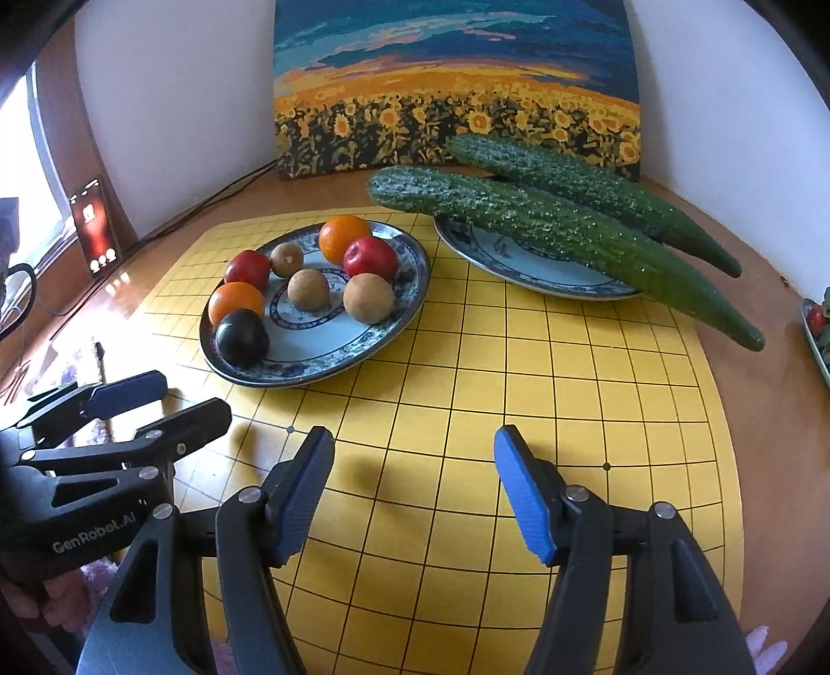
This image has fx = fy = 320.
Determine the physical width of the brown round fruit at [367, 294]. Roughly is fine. Looks like 3 centimetres.
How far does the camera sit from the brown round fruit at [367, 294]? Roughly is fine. 15 centimetres or so.
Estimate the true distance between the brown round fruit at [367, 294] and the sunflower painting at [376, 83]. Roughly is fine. Somewhere around 33 centimetres.
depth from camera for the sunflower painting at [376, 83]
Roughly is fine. 29 centimetres.
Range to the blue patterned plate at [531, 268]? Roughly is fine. It's roughly 19 centimetres from the lens.
